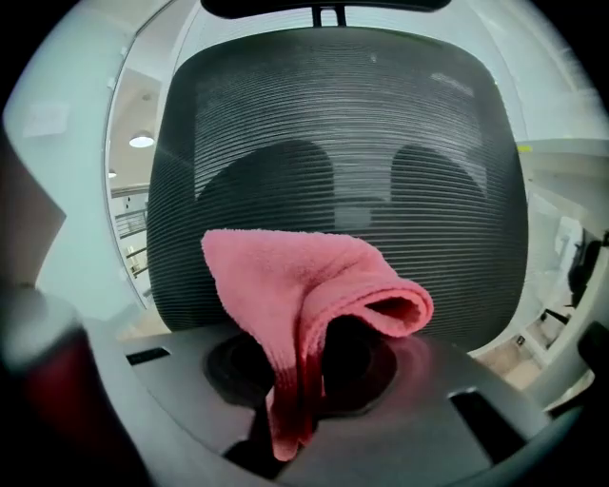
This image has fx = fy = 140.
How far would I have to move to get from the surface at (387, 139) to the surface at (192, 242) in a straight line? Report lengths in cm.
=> Just about 19.8 cm.
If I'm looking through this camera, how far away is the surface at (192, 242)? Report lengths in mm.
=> I'd say 118 mm.
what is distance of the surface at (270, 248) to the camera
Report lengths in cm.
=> Close to 7.5 cm.
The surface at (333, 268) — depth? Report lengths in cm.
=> It's about 7.9 cm away.
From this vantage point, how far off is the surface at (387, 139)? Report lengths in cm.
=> Maybe 9.6 cm.
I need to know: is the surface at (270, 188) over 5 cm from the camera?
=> yes
